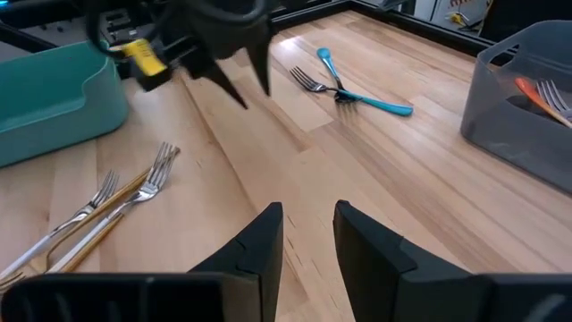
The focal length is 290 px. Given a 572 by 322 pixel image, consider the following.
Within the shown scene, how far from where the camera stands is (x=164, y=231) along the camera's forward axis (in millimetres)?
260

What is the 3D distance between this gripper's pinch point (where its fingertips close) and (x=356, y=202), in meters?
0.16

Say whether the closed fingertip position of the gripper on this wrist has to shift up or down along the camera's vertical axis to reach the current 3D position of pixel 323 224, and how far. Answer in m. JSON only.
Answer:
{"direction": "down", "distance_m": 0.034}

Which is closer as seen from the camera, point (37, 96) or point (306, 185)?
point (306, 185)

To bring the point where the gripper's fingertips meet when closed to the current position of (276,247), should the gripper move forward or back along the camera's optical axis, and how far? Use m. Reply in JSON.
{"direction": "back", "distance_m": 0.033}

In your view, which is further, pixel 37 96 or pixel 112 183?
pixel 37 96

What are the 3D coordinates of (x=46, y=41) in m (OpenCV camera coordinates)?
(-0.358, -0.183, 0.432)

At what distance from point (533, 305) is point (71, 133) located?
0.44 meters

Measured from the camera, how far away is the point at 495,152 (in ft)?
0.92

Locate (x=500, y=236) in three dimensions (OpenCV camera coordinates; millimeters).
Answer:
(168, 57, 224)

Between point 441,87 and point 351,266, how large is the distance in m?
0.37

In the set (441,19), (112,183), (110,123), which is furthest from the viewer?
(441,19)

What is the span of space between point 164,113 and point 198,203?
18.6cm

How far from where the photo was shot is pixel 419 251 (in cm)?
6.8

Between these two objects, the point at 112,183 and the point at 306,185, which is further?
the point at 112,183

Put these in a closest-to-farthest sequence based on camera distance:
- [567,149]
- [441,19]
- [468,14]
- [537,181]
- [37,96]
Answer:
[567,149] → [537,181] → [37,96] → [441,19] → [468,14]

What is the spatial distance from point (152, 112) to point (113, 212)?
7.06 inches

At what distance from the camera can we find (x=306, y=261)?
0.741ft

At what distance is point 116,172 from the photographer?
0.33m

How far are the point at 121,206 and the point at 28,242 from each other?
8.6 centimetres

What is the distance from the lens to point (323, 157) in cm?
30.7

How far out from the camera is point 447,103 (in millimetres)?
352

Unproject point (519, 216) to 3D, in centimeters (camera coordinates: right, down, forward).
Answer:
(19.2, 4.4, 23.4)

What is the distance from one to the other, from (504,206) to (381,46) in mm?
332

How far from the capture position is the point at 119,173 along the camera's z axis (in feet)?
1.06

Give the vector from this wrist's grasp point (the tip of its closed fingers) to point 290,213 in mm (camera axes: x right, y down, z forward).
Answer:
(-5, 26, 151)

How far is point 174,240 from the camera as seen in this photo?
253 millimetres
